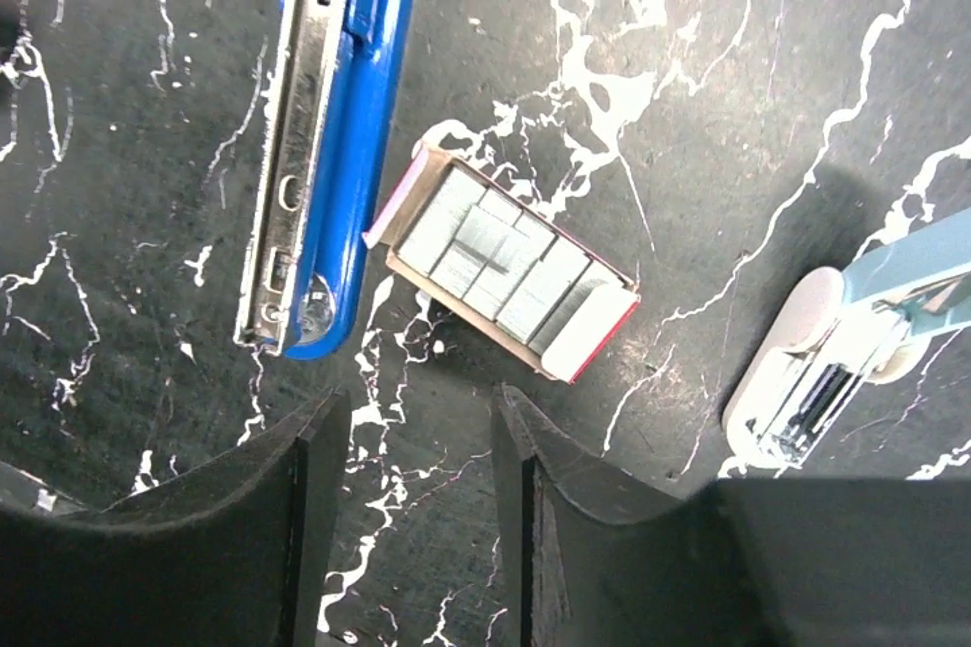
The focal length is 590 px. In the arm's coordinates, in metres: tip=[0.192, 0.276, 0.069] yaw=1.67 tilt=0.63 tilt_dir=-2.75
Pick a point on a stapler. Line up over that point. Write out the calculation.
Stapler: at (340, 34)
Where the gripper would land: (456, 336)
Offset right in the picture ≈ -0.025 m
Offset up in the picture ≈ 0.090 m
Picture right, in the arm's axes = (cos(yaw), sin(yaw)) = (cos(1.67), sin(1.67)) = (-0.099, 0.995)
Picture up, in the arm's axes = (-sin(yaw), cos(yaw)) = (-0.995, -0.099)
Move = offset right × picture right + offset up × picture up = -0.025 × (-0.099, 0.995) + 0.090 × (-0.995, -0.099) = (-0.087, -0.034) m
Target = tip + move = (0.192, 0.276) + (-0.087, -0.034) = (0.105, 0.242) m
Distance to move = √((-0.087)² + (-0.034)²) = 0.093 m
Already lined up (within 0.02 m)? 0.093 ≥ 0.02, so no
